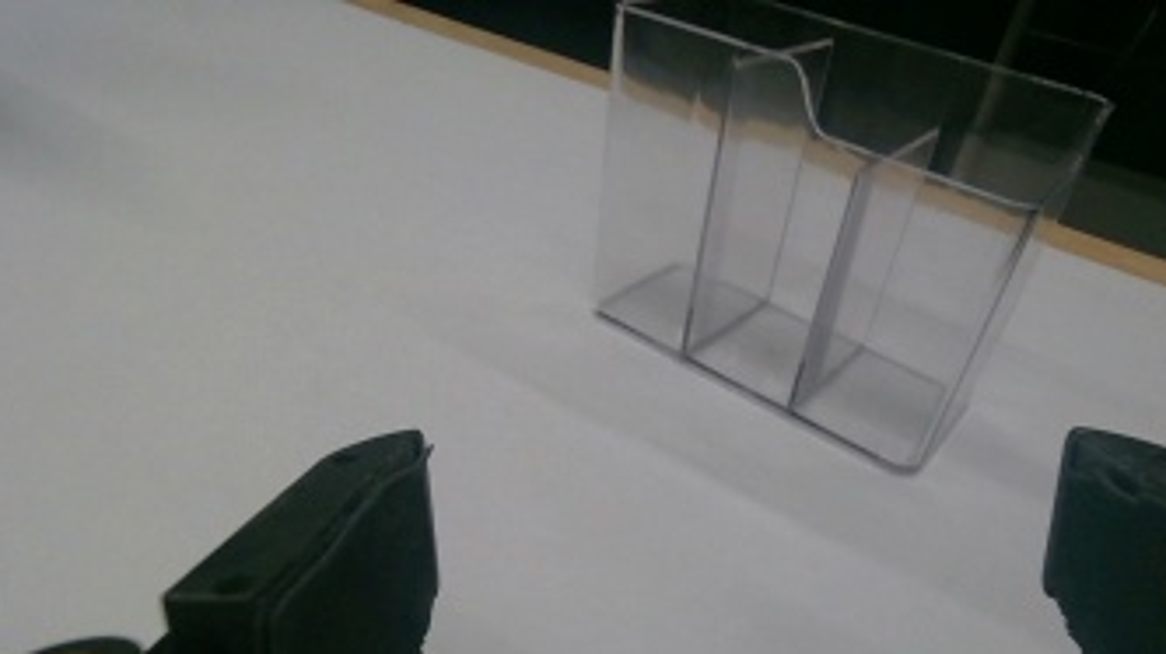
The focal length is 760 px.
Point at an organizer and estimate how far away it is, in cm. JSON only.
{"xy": [845, 166], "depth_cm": 19.3}
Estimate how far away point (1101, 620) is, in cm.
8.4
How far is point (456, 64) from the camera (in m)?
0.485
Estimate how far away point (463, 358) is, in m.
0.246
